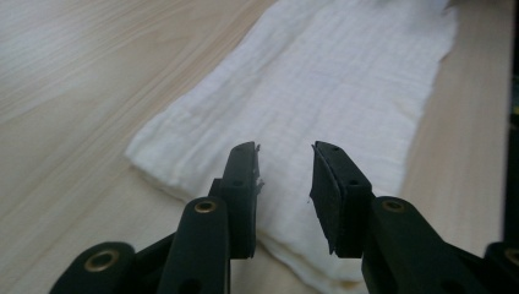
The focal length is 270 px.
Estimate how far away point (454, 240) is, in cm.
14.4
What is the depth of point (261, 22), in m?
0.219
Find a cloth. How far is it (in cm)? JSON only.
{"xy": [324, 76], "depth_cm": 19.6}
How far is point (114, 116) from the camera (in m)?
0.153
